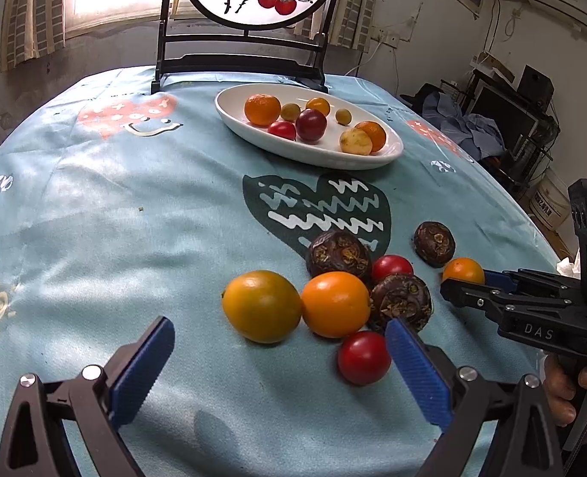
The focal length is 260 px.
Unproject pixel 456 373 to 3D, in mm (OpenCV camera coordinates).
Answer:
(54, 43, 65)

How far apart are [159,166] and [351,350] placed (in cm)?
22.5

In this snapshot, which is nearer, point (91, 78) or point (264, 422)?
point (264, 422)

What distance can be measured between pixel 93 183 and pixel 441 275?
0.329 metres

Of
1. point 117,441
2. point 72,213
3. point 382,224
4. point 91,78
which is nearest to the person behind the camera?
point 117,441

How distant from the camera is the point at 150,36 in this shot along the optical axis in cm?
71.7

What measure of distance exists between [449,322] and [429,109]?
1.249 m

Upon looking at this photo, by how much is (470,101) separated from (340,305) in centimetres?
178.5

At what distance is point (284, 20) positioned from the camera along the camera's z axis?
401 millimetres

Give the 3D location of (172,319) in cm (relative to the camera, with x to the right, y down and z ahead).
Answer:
(-6.8, 4.6, 13.3)

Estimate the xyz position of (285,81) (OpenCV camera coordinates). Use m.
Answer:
(-0.015, -0.386, 0.564)

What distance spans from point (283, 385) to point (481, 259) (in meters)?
0.250

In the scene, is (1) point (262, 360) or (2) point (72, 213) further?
(2) point (72, 213)

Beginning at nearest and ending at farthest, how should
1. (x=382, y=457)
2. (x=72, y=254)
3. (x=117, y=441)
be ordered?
(x=117, y=441) → (x=382, y=457) → (x=72, y=254)

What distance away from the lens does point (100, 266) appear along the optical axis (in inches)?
5.58

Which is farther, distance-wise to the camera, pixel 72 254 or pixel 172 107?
pixel 172 107

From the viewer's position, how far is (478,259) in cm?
23.8

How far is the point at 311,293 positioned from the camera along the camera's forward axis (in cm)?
13.7

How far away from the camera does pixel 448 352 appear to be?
154mm

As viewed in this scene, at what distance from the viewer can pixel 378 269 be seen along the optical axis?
17.4 centimetres

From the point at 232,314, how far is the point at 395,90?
1.545m

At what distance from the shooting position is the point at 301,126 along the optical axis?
29.0cm

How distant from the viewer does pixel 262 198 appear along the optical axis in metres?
0.215
